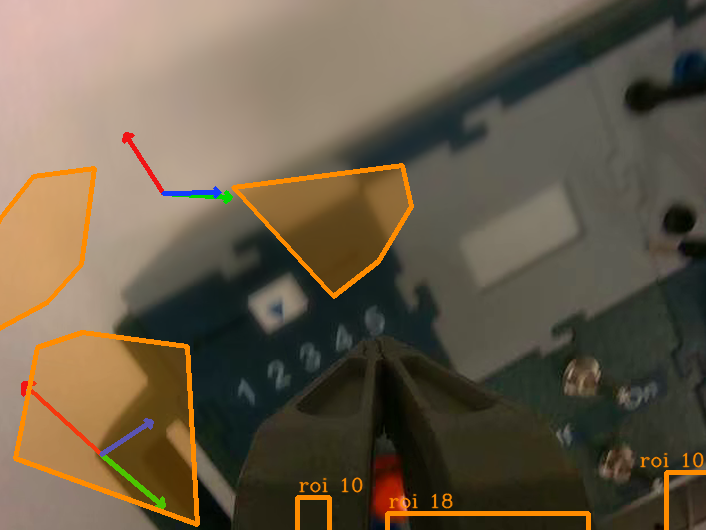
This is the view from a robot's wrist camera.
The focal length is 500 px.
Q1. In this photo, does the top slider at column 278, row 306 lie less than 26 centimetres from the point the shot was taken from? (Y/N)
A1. Y.

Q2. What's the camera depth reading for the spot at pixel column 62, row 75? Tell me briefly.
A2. Around 23.7 centimetres.

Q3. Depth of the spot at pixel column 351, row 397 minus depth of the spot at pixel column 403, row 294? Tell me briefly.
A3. Close to -10.3 centimetres.

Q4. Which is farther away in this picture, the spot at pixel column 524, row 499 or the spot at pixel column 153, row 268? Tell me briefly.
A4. Farther: the spot at pixel column 153, row 268

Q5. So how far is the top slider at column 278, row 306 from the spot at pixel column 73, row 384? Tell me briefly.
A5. The distance is about 16.1 centimetres.

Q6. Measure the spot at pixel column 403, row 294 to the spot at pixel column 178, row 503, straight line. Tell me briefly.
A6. Around 12.9 centimetres, point to point.

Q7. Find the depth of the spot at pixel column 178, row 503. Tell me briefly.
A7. About 20.4 centimetres from the camera.

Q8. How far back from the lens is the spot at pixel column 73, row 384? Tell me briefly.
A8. Depth: 27.3 centimetres.

